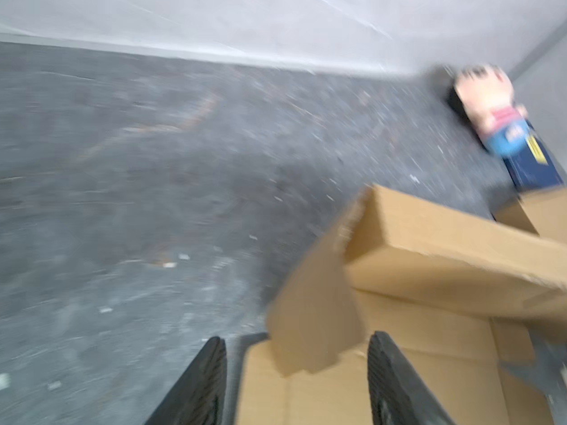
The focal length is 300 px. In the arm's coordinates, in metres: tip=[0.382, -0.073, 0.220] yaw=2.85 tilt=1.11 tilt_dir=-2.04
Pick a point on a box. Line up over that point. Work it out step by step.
Box: pixel (447, 263)
Going straight down, the gripper lands at: (213, 391)
Offset right in the image ≈ 0.127 m
Offset up in the image ≈ 0.062 m
Image right, in the arm's axes = (cos(yaw), sin(yaw)) = (cos(2.85), sin(2.85)) = (-0.958, 0.287)
Image up, in the arm's axes = (-sin(yaw), cos(yaw)) = (-0.287, -0.958)
Move = offset right × image right + offset up × image up = 0.127 × (-0.958, 0.287) + 0.062 × (-0.287, -0.958) = (-0.139, -0.023) m
Goal = tip + move = (0.382, -0.073) + (-0.139, -0.023) = (0.243, -0.096) m
Length of the move = √((-0.139)² + (-0.023)²) = 0.141 m
Already lined up (within 0.02 m)? 0.141 ≥ 0.02, so no
